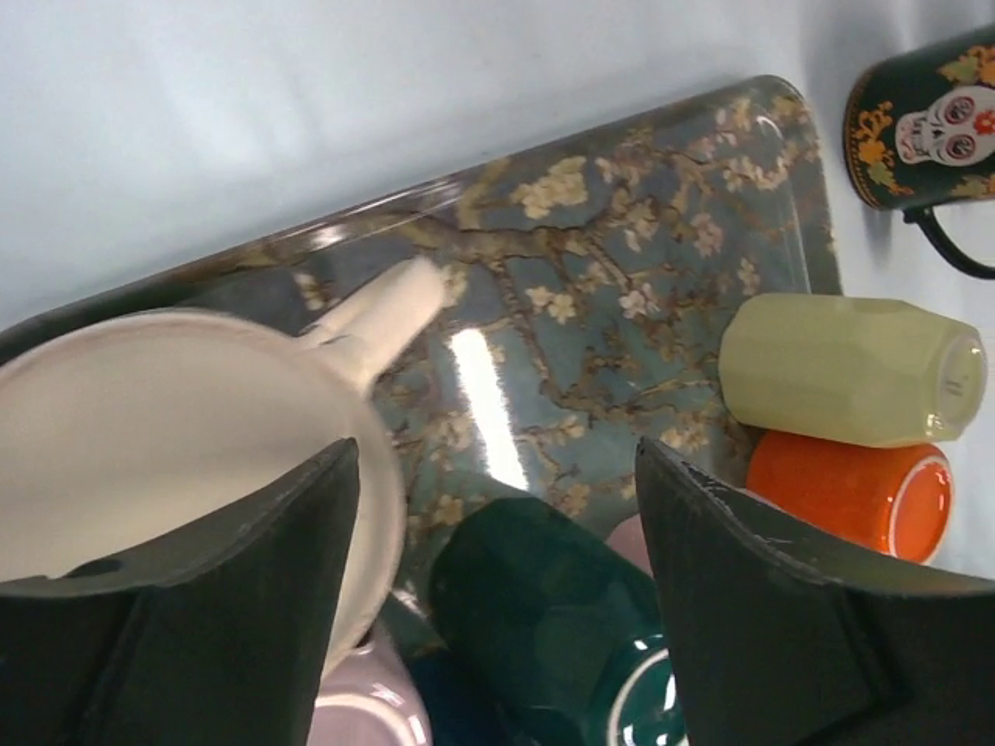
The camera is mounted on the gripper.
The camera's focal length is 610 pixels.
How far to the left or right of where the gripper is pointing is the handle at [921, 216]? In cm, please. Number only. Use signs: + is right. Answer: 29.4
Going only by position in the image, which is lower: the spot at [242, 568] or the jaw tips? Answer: the spot at [242, 568]
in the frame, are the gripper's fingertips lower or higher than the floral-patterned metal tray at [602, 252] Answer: lower
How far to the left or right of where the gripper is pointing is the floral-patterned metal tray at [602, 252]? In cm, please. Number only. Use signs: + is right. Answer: 5.4
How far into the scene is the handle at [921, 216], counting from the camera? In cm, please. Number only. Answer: 41.8
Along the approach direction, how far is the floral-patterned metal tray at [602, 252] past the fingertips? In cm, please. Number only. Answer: 16.8
